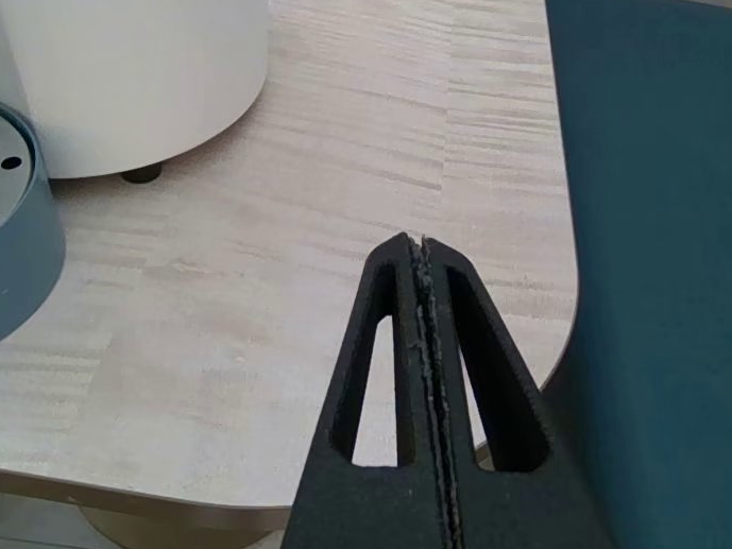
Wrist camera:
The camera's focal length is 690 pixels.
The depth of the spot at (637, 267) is 74.4 centimeters.
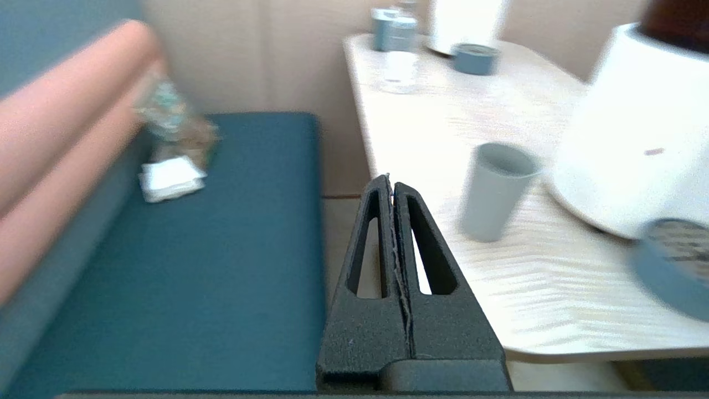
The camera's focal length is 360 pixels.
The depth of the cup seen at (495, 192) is 41.8 centimeters.
